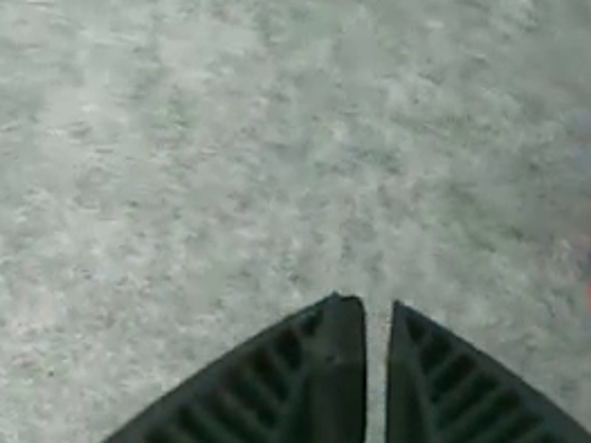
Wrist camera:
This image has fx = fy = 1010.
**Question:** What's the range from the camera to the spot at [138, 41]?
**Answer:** 23.8 centimetres

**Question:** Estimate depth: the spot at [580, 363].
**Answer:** 25.5 centimetres

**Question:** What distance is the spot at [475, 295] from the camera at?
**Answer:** 25.1 centimetres

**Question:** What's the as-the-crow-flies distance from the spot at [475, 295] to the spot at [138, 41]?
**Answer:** 10.1 centimetres

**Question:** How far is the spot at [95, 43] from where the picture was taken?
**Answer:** 23.9 centimetres

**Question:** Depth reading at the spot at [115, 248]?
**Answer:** 25.4 centimetres

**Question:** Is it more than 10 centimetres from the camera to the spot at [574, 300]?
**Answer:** yes

